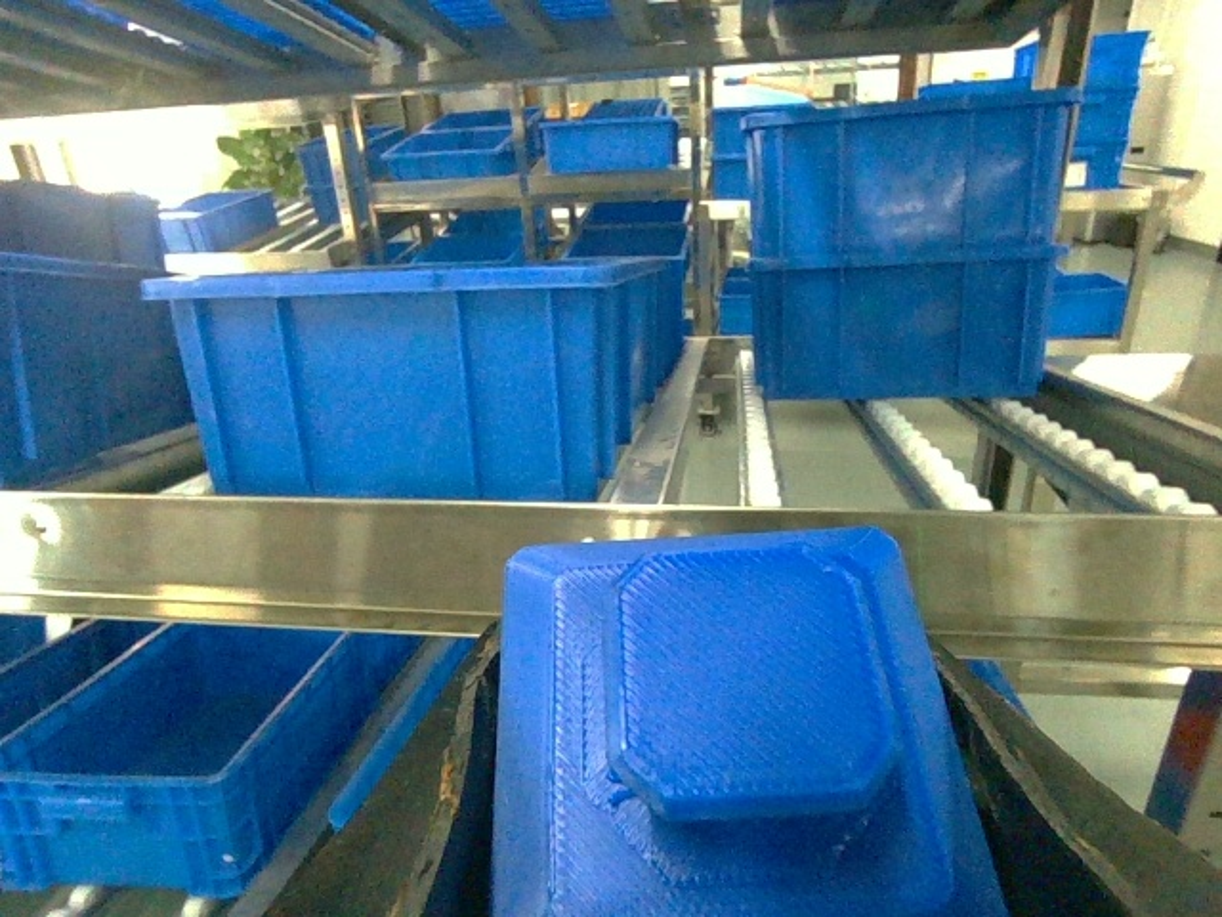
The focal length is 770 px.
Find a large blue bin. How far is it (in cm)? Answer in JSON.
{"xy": [974, 180], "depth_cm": 83.3}
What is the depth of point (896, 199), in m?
0.852
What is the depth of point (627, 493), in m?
0.523
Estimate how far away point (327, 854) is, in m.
0.064
